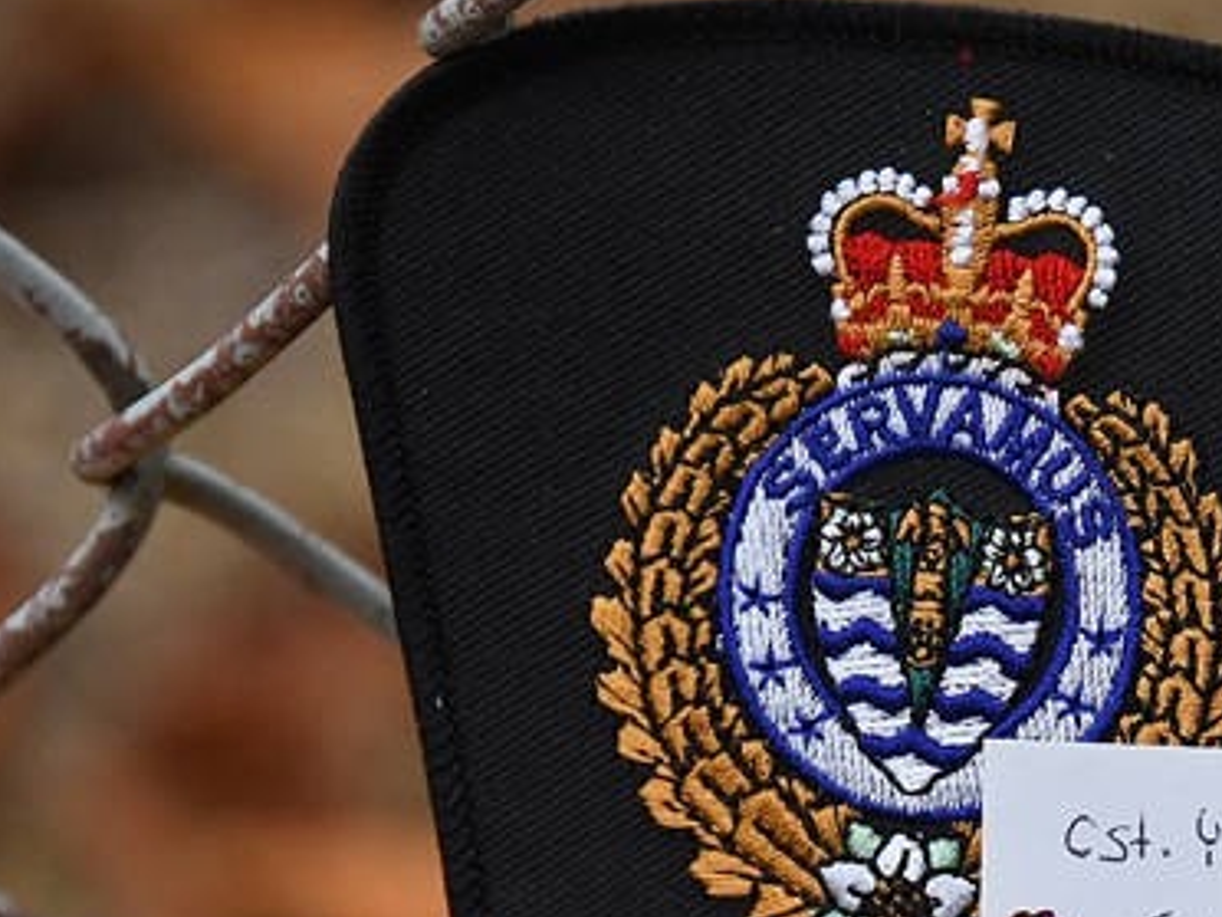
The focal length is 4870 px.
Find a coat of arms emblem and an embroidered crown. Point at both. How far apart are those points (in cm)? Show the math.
Coat of arms emblem: at (914, 566), depth ≈ 41.0 cm
Embroidered crown: at (964, 258), depth ≈ 41.0 cm
Gap across the image ≈ 2.6 cm
Depth gap = 41.0 - 41.0 = 0.0 cm
Total distance = √(gap across the image² + depth gap²) = √(2.6² + 0.0²) = 2.6 cm
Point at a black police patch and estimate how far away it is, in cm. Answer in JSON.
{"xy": [872, 580], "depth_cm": 41.1}
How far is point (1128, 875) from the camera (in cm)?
39.3
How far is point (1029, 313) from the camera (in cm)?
40.9
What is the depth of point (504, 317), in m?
0.416
